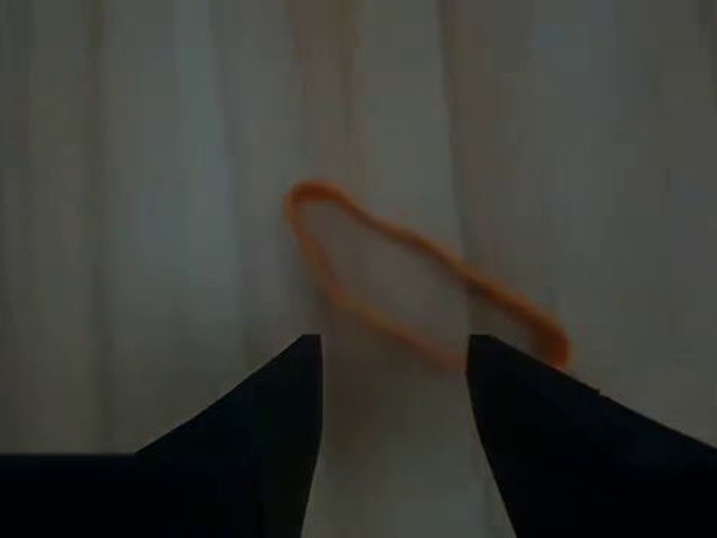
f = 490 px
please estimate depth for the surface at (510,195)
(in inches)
4.8 inches

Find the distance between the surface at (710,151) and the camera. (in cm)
12.4 centimeters

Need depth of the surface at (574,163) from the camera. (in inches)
4.8 inches

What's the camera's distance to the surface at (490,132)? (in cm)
12.3 centimeters

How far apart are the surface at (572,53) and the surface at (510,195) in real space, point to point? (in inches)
1.6 inches

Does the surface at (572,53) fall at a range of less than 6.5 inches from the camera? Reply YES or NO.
YES

